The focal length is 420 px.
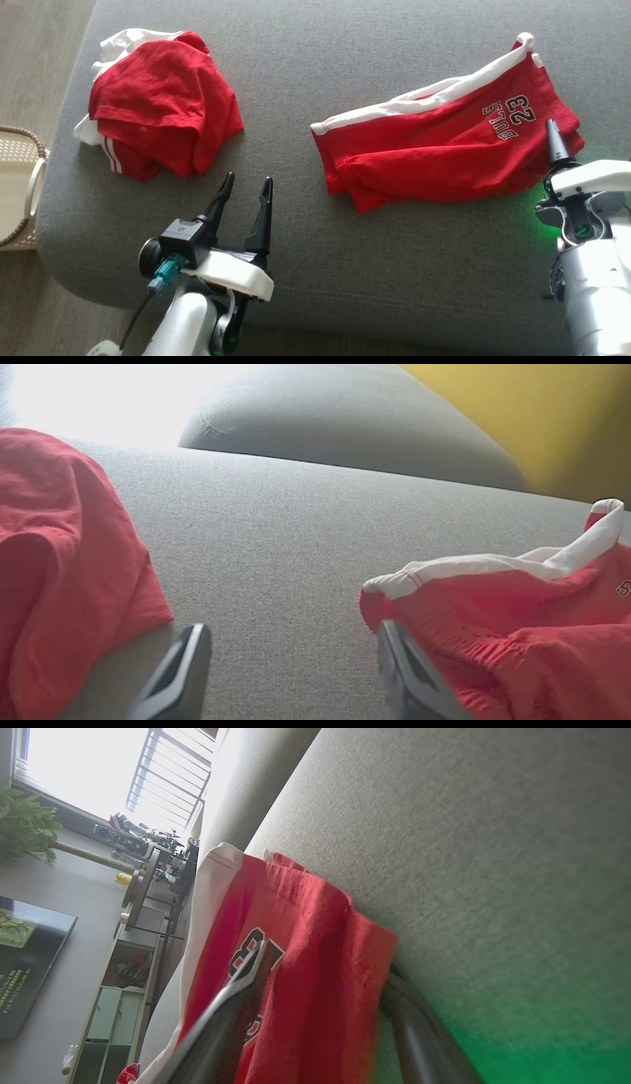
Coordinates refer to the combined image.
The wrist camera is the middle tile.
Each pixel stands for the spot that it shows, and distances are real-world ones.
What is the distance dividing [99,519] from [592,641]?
0.775 feet

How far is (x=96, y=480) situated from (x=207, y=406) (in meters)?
0.48

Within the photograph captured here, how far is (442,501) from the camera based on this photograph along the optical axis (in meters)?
0.42

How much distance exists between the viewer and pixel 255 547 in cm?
28.5

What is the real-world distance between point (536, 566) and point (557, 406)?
1.995 ft

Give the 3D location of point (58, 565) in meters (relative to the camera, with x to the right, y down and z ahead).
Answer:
(-0.090, 0.008, 0.143)

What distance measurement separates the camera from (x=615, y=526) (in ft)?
1.07

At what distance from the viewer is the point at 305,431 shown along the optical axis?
25.01 inches

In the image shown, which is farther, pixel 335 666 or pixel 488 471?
pixel 488 471

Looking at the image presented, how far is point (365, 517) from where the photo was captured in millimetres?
352

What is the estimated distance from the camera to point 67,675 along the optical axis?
155 millimetres

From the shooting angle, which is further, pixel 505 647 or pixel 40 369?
pixel 40 369

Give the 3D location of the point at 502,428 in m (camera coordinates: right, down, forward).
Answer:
(0.364, -0.218, 0.875)

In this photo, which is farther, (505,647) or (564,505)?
(564,505)

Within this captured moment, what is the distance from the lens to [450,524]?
374mm

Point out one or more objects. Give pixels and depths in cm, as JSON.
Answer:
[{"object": "garment", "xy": [568, 659], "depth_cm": 17.4}]

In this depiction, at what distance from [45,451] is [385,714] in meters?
0.21

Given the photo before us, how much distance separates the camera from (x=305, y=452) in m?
0.63
